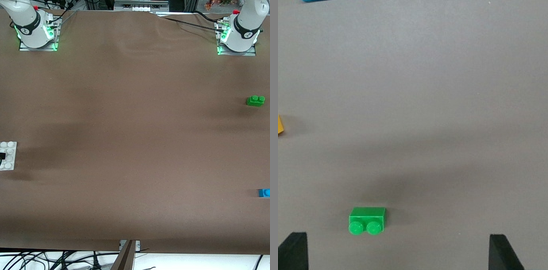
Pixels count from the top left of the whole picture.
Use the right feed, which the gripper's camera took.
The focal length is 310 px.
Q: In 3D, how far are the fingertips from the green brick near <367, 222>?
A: Approximately 41.5 cm.
